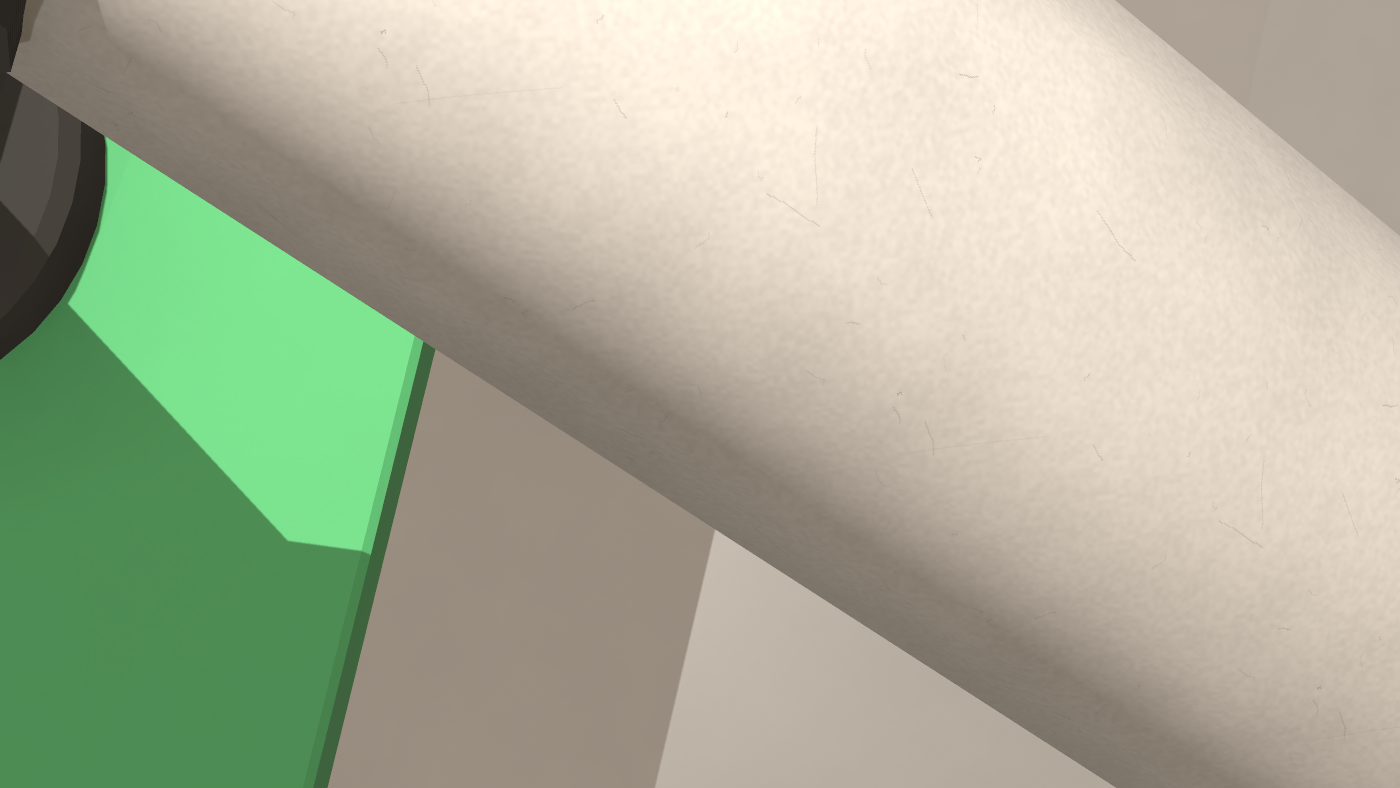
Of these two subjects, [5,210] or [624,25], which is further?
[5,210]

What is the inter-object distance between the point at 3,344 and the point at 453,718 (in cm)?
89.4

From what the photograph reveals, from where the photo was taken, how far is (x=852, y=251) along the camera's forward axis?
254 millimetres

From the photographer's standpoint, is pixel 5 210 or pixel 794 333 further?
pixel 5 210

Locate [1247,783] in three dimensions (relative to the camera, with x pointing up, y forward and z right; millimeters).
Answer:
(-38, 299, 54)

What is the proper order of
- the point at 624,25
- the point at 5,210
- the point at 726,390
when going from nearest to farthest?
the point at 624,25 < the point at 726,390 < the point at 5,210

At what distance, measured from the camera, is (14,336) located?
673 mm

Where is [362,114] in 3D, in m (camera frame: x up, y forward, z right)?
(0.022, 0.240, -0.026)

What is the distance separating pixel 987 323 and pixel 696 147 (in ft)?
0.105

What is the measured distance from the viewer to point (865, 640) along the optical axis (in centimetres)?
155.3

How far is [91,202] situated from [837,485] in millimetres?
434

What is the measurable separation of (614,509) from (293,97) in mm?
1325

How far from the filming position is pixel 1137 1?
1.593m

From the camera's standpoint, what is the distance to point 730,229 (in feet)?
0.822

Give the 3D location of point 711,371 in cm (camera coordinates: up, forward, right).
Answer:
(0.2, 26.0, 0.1)

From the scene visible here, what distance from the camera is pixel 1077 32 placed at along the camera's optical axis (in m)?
0.269

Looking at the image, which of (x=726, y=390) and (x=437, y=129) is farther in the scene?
(x=726, y=390)

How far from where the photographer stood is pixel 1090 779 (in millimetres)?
1544

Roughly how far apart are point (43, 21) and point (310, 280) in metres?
0.453

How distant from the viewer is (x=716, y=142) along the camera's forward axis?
0.246 meters

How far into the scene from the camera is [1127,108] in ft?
0.885

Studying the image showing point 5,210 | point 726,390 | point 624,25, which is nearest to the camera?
point 624,25

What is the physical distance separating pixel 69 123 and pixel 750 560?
0.926m
